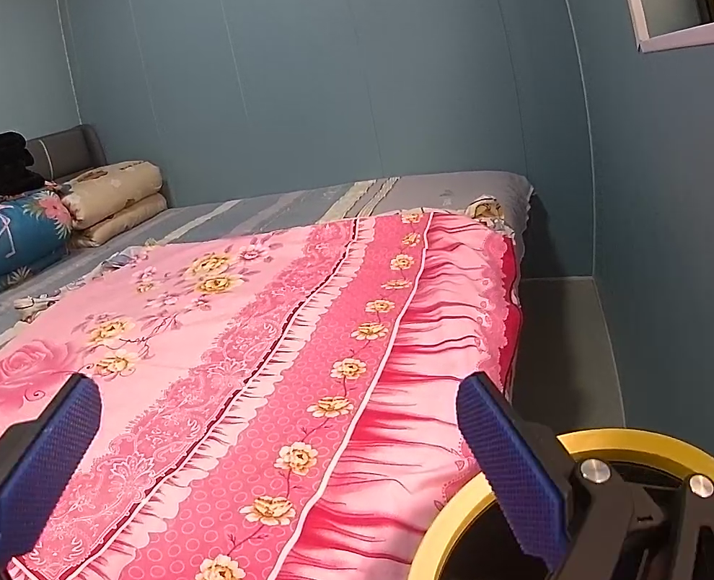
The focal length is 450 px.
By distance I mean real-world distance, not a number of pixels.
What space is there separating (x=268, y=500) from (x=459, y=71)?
5.214 ft

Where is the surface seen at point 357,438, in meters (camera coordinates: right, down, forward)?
(0.005, 0.168, 0.484)

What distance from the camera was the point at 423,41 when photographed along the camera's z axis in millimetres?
1506

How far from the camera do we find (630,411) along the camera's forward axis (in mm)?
936

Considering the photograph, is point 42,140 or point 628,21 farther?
point 42,140

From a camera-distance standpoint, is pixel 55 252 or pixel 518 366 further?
pixel 55 252

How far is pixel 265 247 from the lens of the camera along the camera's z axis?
1128 millimetres

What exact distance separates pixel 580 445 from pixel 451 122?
152.0cm

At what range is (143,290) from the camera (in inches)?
41.70

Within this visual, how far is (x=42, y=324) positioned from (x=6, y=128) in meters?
1.76

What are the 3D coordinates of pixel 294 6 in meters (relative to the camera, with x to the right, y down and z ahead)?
(-0.223, -1.196, 1.589)

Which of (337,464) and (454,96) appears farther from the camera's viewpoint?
(454,96)

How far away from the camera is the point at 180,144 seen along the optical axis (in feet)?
6.87

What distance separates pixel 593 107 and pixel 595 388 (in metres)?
0.92

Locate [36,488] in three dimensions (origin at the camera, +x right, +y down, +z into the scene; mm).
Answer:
(-67, 46, 71)

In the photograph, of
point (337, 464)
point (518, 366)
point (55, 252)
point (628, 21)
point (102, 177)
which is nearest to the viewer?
point (337, 464)

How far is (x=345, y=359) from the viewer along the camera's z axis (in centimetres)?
63.8

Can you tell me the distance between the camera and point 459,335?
0.63 metres

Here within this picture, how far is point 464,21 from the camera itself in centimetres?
141.5

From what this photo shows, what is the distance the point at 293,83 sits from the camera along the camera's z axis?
5.770 ft

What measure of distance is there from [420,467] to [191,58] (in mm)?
2120

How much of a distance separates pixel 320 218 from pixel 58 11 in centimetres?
240.0

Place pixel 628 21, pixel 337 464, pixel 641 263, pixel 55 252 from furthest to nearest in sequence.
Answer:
1. pixel 55 252
2. pixel 641 263
3. pixel 628 21
4. pixel 337 464
